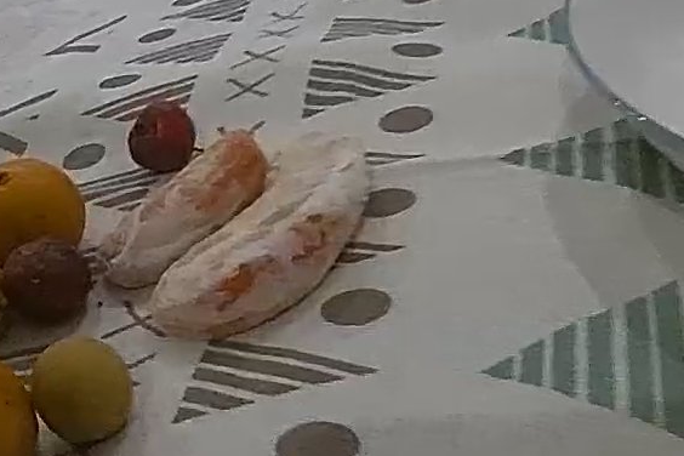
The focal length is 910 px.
Drag the small orange fruit at x=15, y=203 horizontally toward the nearest side edge of the frame. Which of its sides is at the back, right or left? Answer: right
If the photo were flipped upside down, which of the yellow-green fruit at x=81, y=383 or the small orange fruit at x=15, y=203 would end up nearer the top edge? Answer: the yellow-green fruit
